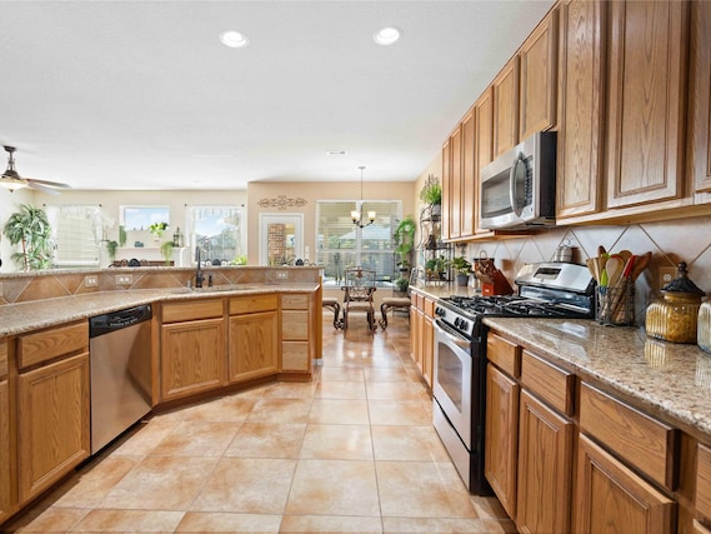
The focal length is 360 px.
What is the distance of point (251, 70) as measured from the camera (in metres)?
2.75

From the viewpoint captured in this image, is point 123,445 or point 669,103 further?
point 123,445

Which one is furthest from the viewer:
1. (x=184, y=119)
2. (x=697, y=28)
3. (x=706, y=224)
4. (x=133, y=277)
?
(x=184, y=119)

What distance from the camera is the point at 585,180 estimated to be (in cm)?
162

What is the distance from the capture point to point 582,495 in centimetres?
108

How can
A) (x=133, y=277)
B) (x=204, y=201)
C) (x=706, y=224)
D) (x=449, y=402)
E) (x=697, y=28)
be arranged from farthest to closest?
(x=204, y=201)
(x=133, y=277)
(x=449, y=402)
(x=706, y=224)
(x=697, y=28)

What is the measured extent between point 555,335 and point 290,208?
6.35m

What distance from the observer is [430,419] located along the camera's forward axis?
265 centimetres

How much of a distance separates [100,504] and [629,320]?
8.30 feet

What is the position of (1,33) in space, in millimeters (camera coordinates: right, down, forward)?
(-2283, -1507, 2255)

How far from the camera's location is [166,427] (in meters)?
2.47

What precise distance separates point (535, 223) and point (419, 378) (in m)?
2.00

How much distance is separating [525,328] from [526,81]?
150 centimetres

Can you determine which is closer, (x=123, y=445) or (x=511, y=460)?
(x=511, y=460)

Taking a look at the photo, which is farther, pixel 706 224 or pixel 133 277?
pixel 133 277

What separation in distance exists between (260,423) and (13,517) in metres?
1.29

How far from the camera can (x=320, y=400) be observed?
2.94 m

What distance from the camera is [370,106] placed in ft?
11.3

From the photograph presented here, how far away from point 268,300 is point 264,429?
1.14 m

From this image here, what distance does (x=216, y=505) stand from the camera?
1.69 meters

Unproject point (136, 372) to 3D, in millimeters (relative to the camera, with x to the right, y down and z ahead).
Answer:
(-1475, 707, 2387)

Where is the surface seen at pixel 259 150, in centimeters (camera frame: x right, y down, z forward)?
(-136, -163, 503)

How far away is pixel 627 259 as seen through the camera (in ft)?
5.18
